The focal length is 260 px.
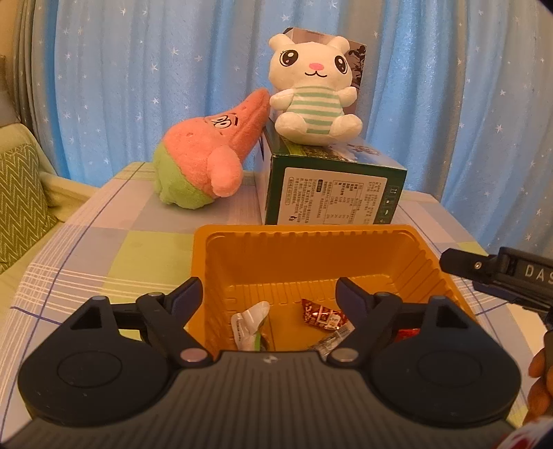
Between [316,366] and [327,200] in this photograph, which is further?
[327,200]

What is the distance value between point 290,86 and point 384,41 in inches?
14.49

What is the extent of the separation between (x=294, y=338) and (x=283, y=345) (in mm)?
15

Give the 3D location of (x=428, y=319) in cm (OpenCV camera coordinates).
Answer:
(5.3, 3.4, 6.9)

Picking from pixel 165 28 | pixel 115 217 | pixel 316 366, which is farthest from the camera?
pixel 165 28

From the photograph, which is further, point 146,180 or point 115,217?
point 146,180

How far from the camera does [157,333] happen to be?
68 mm

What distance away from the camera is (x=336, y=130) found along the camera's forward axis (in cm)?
31.6

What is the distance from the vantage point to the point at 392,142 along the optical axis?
65.6 cm

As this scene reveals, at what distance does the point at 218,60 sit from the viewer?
602 mm

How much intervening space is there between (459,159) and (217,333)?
0.777 meters

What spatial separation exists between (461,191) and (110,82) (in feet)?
4.020

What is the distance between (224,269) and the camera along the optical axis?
0.270 meters

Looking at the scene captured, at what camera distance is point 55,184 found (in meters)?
0.761

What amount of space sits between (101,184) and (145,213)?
2.494 ft

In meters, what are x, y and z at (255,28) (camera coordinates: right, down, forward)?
(-0.036, -0.485, 0.530)

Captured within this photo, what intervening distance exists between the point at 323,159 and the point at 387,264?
160 millimetres

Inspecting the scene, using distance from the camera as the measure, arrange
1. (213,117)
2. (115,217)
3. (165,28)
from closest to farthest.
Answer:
(115,217) < (213,117) < (165,28)

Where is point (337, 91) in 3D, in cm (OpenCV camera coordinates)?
(9.3, -17.5, 31.5)

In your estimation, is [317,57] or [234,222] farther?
[234,222]

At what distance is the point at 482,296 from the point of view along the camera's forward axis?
0.297 metres

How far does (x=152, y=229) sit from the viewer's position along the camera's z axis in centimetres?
34.9

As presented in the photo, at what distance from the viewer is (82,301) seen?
225 mm
